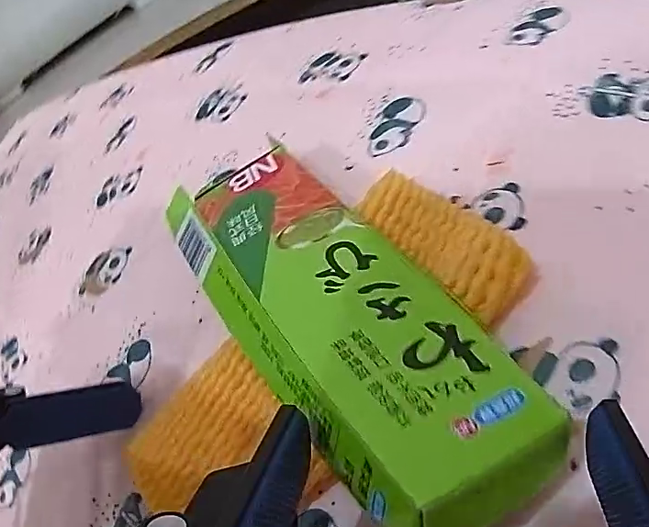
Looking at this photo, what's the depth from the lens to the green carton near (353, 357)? roughly 5.0 inches
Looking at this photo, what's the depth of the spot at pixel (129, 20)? roughly 24.7 inches
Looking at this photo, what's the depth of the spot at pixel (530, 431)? roughly 4.0 inches
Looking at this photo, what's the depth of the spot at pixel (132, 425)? roughly 7.7 inches
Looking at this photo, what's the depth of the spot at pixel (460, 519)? roughly 4.0 inches
